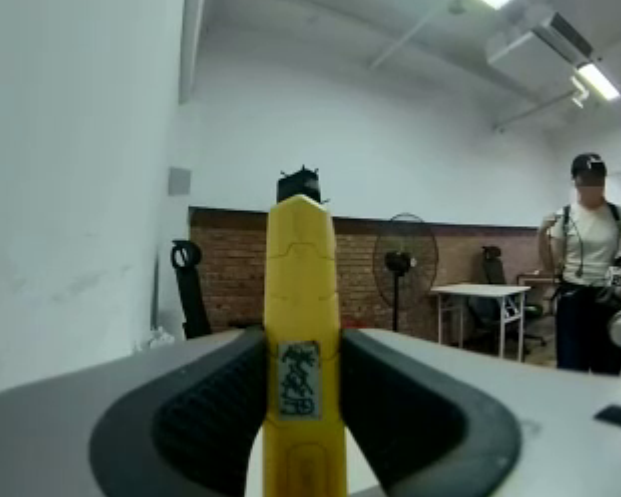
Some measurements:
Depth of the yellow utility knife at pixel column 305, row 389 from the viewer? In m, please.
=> Around 0.108 m.
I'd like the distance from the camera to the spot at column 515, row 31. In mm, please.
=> Around 1982 mm.
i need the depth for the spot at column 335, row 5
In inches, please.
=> Around 86.4 in.
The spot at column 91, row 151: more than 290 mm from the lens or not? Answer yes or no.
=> Yes.
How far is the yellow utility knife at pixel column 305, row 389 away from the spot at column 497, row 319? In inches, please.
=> Around 145.1 in.
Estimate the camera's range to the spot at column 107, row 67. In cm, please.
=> Around 34.7 cm.
